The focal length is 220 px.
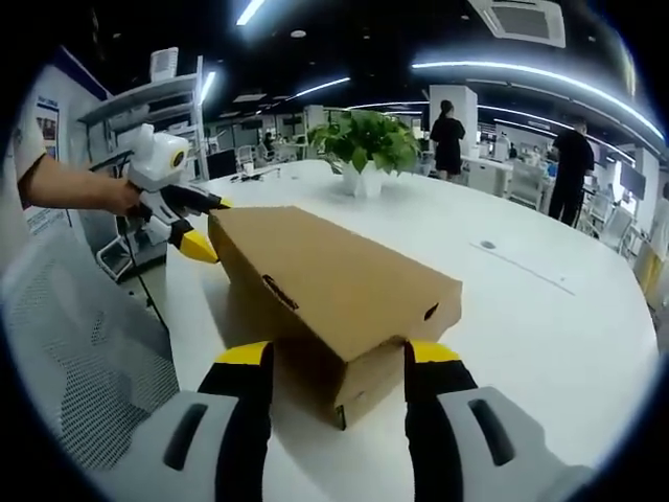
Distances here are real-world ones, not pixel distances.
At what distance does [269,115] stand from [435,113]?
4.878 meters

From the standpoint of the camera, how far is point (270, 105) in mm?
5634

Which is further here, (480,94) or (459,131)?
(480,94)

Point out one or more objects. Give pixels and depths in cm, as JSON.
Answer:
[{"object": "potted plant", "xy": [367, 140], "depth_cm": 60.1}]

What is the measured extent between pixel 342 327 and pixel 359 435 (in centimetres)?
13.7

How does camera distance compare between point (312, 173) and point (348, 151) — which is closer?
point (348, 151)

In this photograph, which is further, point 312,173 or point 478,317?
point 312,173

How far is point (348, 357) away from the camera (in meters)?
0.081

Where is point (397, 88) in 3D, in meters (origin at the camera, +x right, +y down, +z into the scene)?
(1.713, -4.362, 4.709)

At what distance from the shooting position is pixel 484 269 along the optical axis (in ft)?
1.130

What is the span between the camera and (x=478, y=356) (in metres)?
0.195

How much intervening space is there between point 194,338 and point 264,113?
23.924 feet

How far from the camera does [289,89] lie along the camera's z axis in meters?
4.845

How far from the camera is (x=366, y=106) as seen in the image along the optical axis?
539.4 cm

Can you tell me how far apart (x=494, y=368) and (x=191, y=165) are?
252.4cm

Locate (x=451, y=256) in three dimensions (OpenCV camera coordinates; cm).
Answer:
(22.7, 1.8, 39.0)

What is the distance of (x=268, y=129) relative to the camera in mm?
5927

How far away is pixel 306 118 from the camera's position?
573.0 cm
